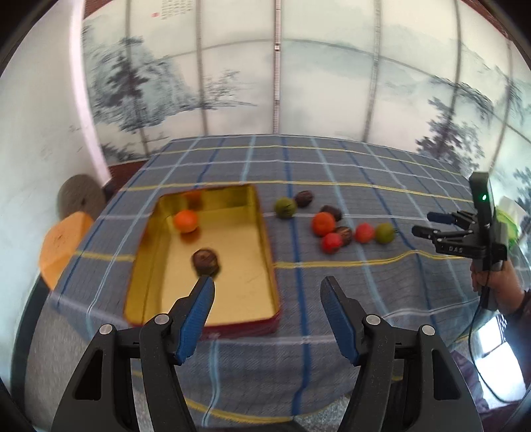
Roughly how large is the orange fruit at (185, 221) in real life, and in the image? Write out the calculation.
True span ≈ 3.8 cm
Edges: (185, 209), (185, 233)
Span in the image = 233 − 209 = 24 px
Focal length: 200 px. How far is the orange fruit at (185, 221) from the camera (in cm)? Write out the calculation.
Distance = focal length × true span / span in the image = 200 × 3.8 / 24 = 31.7 cm
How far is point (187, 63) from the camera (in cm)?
86.1
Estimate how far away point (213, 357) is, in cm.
18.9
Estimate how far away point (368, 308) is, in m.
0.23
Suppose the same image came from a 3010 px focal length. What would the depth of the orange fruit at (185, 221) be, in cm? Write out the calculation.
Distance = focal length × true span / span in the image = 3010 × 3.8 / 24 = 476.6 cm
